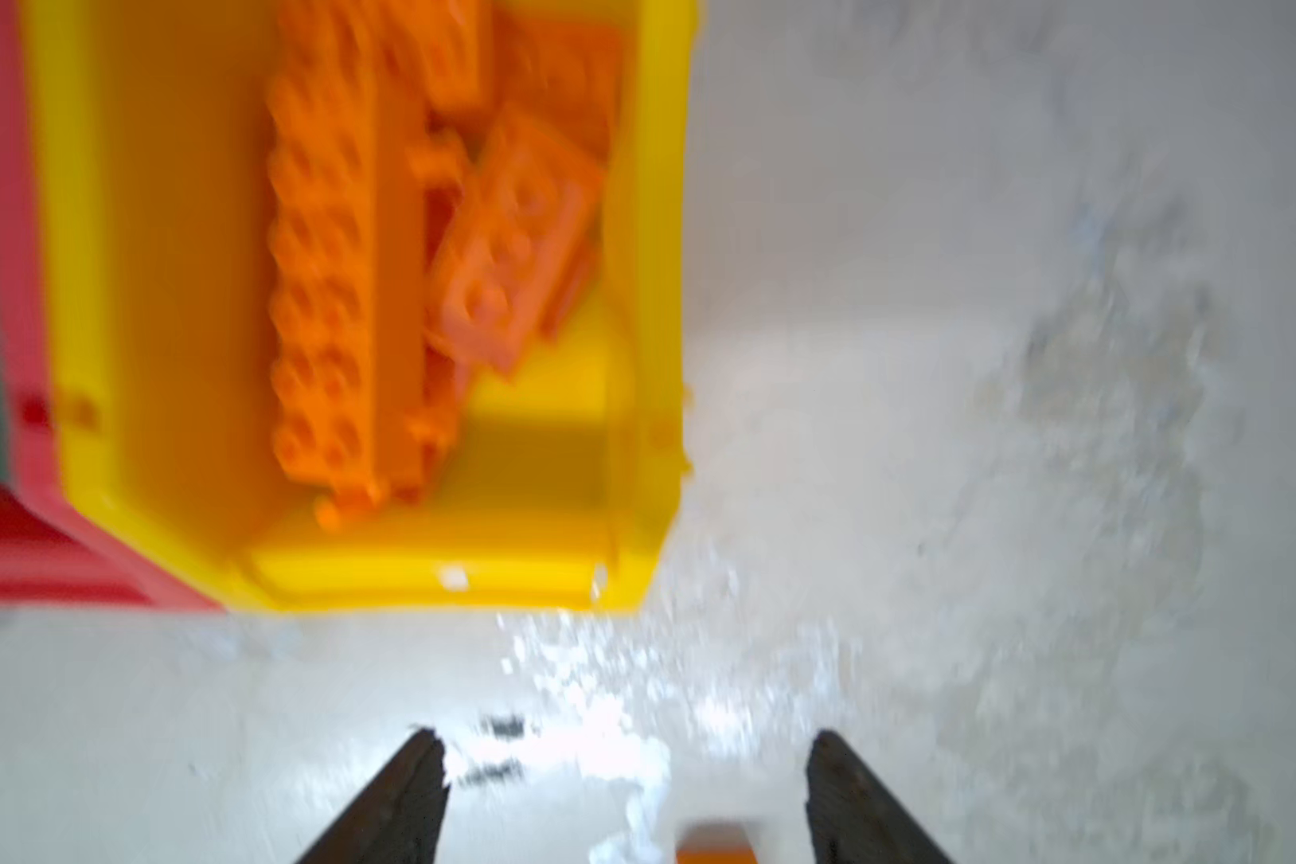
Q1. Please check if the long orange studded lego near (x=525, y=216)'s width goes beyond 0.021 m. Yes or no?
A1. Yes

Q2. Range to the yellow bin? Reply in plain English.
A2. The scene depth at the yellow bin is 0.107 m.

